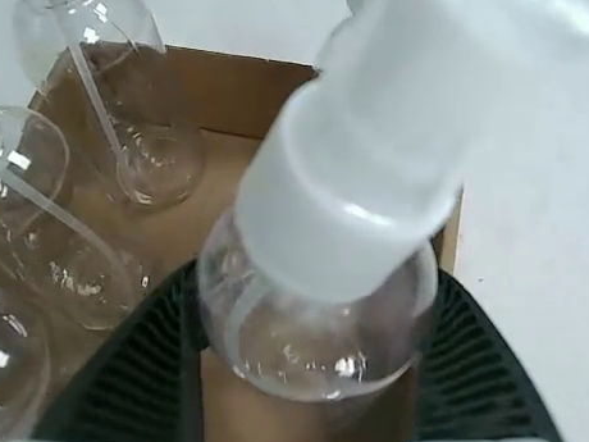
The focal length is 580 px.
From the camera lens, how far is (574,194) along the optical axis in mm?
249

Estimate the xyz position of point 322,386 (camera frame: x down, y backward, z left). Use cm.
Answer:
(3.2, -11.3, -0.5)

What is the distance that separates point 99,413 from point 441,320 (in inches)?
2.52

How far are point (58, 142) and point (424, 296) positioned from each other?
0.107 meters

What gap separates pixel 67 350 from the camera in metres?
0.222

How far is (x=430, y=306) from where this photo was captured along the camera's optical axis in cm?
11.8

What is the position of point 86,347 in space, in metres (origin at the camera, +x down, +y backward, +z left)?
(0.048, -0.222, 0.078)

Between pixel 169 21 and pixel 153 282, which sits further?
pixel 169 21

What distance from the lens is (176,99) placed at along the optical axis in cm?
22.2

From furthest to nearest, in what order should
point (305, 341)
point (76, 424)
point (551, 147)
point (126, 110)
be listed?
point (551, 147) → point (126, 110) → point (305, 341) → point (76, 424)

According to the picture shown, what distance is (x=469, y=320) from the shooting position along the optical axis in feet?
0.364

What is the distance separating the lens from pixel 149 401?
3.73 inches

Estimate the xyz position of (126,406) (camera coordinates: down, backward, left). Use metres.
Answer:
(0.029, -0.092, 0.026)

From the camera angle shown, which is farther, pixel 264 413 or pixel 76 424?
pixel 264 413

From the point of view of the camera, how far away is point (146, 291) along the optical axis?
0.759ft

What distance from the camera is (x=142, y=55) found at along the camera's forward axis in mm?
187

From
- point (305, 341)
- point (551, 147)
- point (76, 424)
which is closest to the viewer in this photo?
point (76, 424)

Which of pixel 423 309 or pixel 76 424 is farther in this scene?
pixel 423 309

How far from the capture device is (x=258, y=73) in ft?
0.728

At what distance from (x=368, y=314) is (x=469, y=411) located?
2.8 cm

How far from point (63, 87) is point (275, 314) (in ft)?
0.384

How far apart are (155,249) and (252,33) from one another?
0.432ft

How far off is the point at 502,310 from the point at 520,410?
0.147 metres
